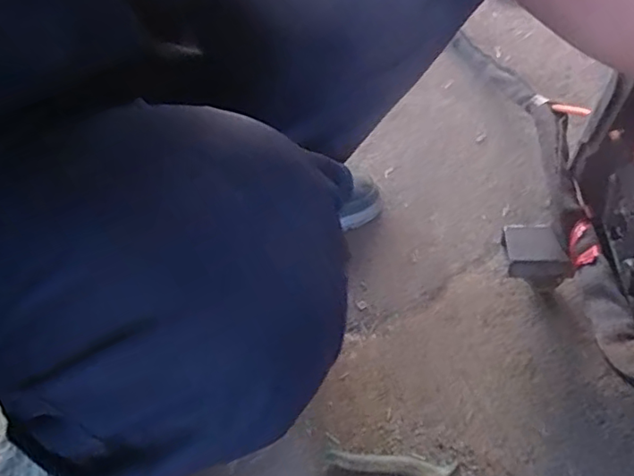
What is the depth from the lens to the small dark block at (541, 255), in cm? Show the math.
Edge pixels: (506, 258), (570, 258)
Physical size parallel to the image plane ≈ 6.9 cm
Apparent size = 570 - 506 = 64 px
Focal length ≈ 570 px
Distance = focal length · physical size / apparent size = 570 · 6.9 / 64 = 61.5 cm
